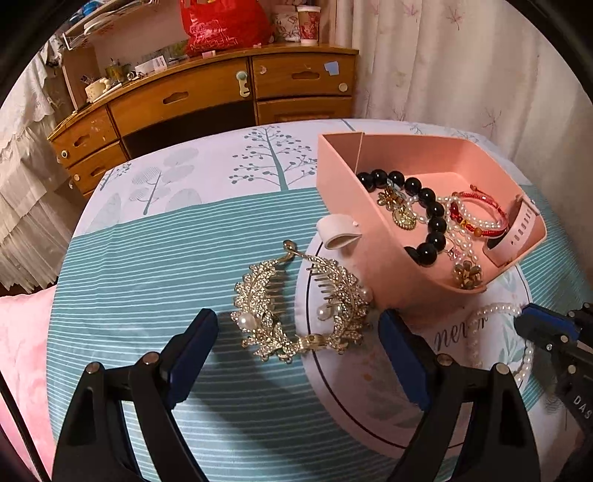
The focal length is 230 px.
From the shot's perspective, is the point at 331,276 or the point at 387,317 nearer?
the point at 387,317

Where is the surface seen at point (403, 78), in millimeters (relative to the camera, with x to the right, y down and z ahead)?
(285, -454, 419)

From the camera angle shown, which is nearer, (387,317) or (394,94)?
(387,317)

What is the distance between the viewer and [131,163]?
0.749ft

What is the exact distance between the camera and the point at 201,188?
185mm

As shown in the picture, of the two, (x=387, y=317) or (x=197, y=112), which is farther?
(x=197, y=112)

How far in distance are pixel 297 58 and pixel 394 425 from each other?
2.621 feet

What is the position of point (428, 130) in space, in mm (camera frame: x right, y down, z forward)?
(198, -179, 261)

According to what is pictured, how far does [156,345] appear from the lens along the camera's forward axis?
4.33 inches

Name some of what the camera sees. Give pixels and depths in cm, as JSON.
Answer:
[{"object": "curved brown wooden desk", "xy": [208, 96], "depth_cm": 55.5}]

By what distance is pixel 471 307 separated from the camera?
0.384ft

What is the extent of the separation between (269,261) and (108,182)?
0.25 metres

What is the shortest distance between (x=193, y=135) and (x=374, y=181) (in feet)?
2.37

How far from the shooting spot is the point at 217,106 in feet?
1.95

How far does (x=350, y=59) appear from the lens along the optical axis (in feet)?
1.73

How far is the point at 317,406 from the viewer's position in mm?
94

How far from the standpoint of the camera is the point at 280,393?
0.322 ft

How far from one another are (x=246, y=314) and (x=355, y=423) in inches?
3.14
